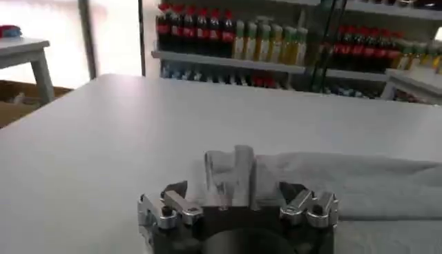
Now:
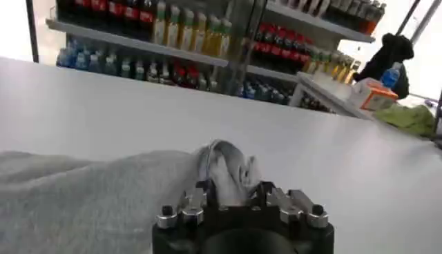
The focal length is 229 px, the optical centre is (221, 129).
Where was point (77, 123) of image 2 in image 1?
[211, 117]
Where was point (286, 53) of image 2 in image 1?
[371, 51]
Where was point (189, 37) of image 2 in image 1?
[266, 49]
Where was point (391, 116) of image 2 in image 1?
out of view
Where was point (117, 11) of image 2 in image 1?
[203, 35]
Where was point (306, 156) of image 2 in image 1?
[428, 144]
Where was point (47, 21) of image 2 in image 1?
[151, 51]
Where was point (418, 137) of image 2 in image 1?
out of view
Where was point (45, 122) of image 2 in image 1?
[190, 117]
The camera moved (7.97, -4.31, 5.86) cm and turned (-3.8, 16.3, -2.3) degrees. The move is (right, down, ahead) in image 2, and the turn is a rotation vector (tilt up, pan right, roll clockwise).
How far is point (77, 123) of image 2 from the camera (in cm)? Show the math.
Match in image 1: (211, 117)
Lens distortion: small
With the camera's turn undone = (211, 117) rotated by (3.8, -16.3, 2.3) degrees = (144, 99)
Parallax in x = 144 - 77 = 67 px
Pixels from centre = 144 - 221 = -77 px
Depth = (focal length × move right - pixels from centre × move ahead) / parallax = (229 × 7.97 - (-77) × 5.86) / 67 = (1825.13 - (-451.22)) / 67 = 2276.35 / 67 = 34.0 cm
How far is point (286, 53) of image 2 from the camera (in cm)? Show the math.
Match in image 1: (371, 51)
Lens distortion: small
With the camera's turn undone = (371, 51) rotated by (3.8, -16.3, 2.3) degrees = (296, 49)
Parallax in x = 296 - 286 = 10 px
Pixels from centre = 296 - 221 = 75 px
Depth = (focal length × move right - pixels from centre × move ahead) / parallax = (229 × 7.97 - 75 × 5.86) / 10 = (1825.13 - 439.5) / 10 = 1385.63 / 10 = 138.6 cm
